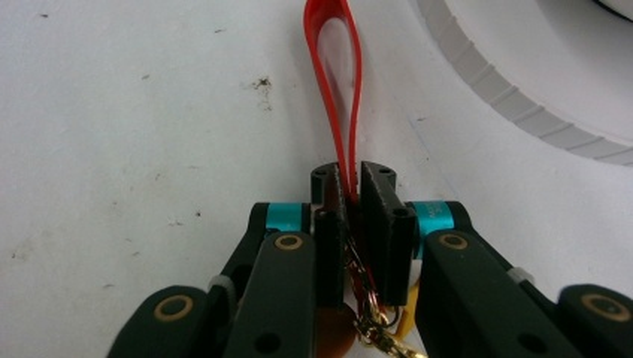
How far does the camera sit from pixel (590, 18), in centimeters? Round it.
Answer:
10 centimeters
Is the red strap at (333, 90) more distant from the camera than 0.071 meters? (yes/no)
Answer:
yes
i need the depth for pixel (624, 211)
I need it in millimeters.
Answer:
110 millimeters
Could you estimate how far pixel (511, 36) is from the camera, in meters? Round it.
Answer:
0.10 meters
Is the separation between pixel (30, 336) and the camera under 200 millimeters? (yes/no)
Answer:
yes
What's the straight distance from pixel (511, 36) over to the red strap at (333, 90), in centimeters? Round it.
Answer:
6 centimeters
